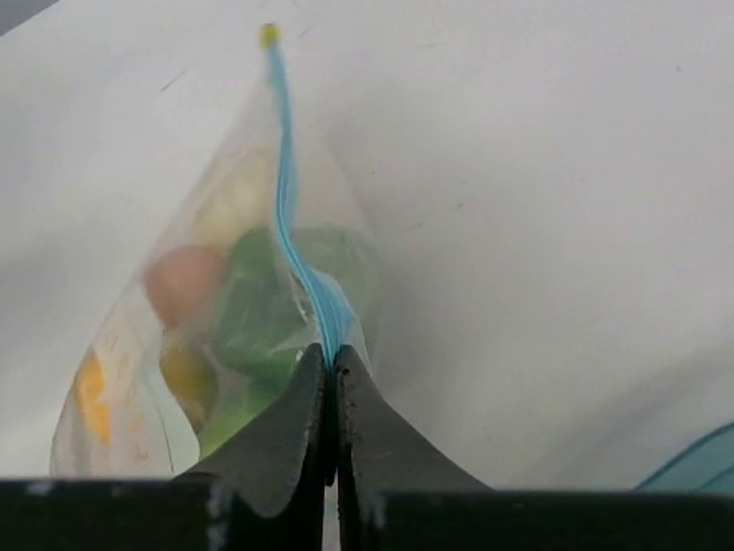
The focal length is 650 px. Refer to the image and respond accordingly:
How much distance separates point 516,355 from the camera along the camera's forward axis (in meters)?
0.350

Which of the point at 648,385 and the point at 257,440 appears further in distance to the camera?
the point at 648,385

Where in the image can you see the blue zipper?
(292, 200)

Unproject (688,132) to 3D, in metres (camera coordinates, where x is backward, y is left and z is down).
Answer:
(-0.378, -0.179, -0.079)

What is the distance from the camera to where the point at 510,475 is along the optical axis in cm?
32.7

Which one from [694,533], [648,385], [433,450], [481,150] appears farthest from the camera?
[481,150]

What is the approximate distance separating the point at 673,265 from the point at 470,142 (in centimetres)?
13.3

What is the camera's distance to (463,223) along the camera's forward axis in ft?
1.255

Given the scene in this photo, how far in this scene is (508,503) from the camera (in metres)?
0.036

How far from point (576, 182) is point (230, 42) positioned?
24.8 cm

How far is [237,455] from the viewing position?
0.098 meters

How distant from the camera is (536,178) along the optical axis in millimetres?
385

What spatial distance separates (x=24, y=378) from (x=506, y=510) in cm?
41.1

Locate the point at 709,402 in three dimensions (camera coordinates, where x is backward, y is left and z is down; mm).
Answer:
(-328, -171, 63)

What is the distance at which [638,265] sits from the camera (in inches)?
14.12

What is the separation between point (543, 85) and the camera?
0.402 m

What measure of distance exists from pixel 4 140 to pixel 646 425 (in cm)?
45.0

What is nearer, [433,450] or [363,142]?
[433,450]
